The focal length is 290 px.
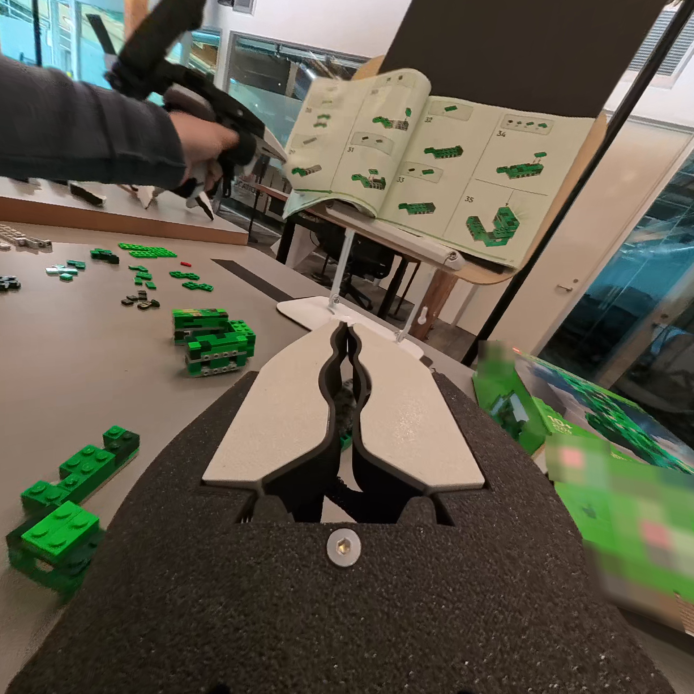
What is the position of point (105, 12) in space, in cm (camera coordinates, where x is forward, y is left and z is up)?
(444.6, 369.5, 510.3)

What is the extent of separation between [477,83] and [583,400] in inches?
15.95

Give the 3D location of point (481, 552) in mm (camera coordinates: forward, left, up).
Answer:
(49, -23, -35)

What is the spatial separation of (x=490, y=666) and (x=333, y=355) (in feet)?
0.258

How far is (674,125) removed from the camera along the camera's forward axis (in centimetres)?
248.4

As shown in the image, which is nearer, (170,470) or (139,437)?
(170,470)

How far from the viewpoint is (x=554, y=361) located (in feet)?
11.062

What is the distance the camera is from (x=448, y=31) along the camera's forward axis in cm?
37.7

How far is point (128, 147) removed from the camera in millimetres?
252

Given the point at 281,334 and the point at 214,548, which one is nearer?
the point at 214,548

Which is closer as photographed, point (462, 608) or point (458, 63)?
point (462, 608)

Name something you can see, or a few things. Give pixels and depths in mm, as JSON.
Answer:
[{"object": "instruction booklet", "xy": [394, 150], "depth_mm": 368}]

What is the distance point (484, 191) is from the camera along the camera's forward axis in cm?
35.4

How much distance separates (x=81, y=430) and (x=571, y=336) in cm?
406.3

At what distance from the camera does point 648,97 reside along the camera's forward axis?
2.489 meters

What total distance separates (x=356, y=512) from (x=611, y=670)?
17.5 centimetres

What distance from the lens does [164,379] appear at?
241 mm

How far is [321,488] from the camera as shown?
2.90 inches
